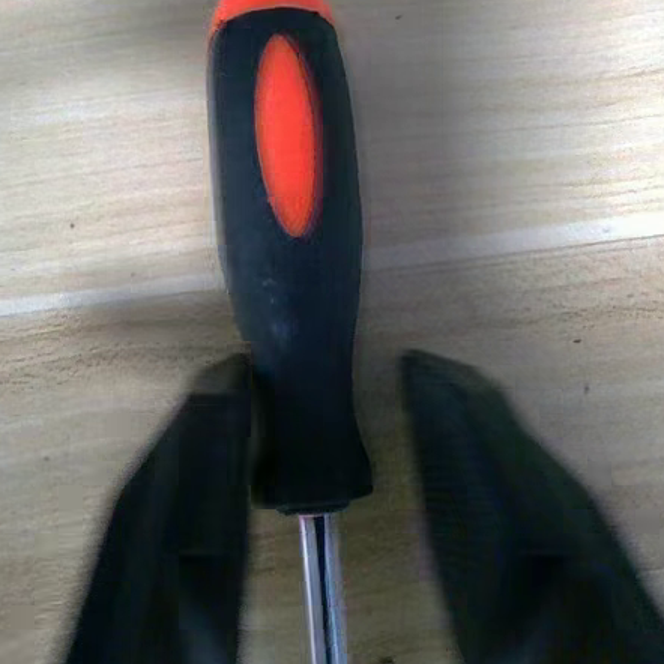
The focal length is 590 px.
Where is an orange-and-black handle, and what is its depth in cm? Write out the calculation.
Pixel: (283, 132)
Opposite edges: (221, 249), (360, 239)
Apparent size = √((360 - 221)² + (249 - 239)²) = 139 px
True size ≈ 2.2 cm
Depth = focal length × true size / apparent size = 590 × 2.2 / 139 = 9.3 cm
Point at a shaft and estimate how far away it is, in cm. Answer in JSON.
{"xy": [320, 531], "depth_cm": 9.1}
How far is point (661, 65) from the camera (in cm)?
11.5
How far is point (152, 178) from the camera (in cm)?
11.2
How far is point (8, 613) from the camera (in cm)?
10.1
